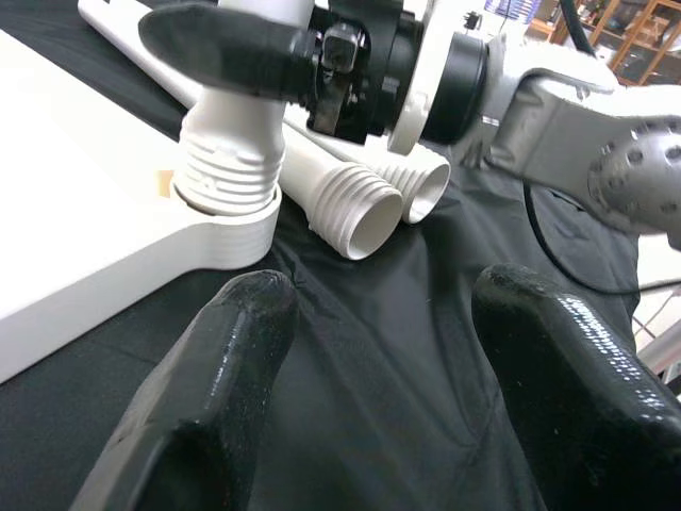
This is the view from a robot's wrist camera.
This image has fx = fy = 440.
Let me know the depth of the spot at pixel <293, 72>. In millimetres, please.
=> around 153 millimetres
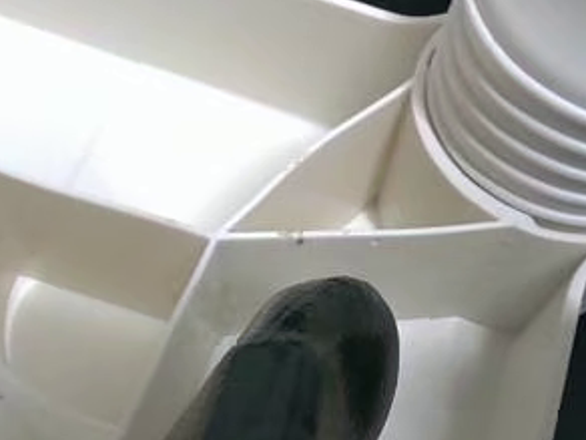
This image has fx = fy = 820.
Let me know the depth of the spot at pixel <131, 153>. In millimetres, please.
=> around 181 millimetres
